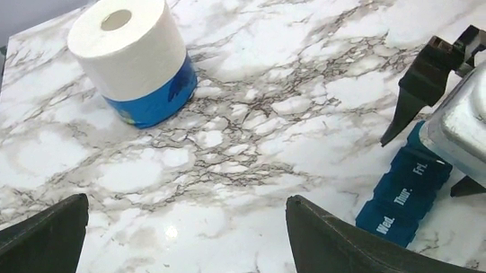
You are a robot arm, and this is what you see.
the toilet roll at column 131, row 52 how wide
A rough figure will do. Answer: That'd be about 10 cm.
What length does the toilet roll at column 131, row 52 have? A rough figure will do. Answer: About 15 cm.
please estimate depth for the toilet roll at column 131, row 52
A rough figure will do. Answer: That's 33 cm.
